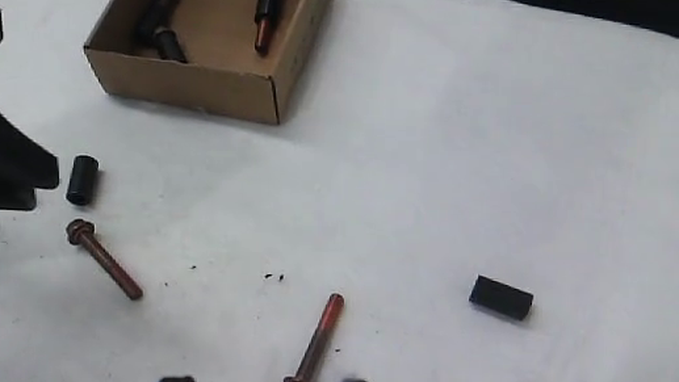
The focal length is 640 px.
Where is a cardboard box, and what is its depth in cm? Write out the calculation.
Pixel: (192, 85)
Edges: (101, 14), (311, 48)
Apparent size = √((311 - 101)² + (48 - 14)²) = 213 px
Physical size ≈ 16.4 cm
Depth = focal length · physical size / apparent size = 640 · 16.4 / 213 = 49.3 cm
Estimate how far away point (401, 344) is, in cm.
40.1
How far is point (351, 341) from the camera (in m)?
0.41
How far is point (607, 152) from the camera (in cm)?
44.7
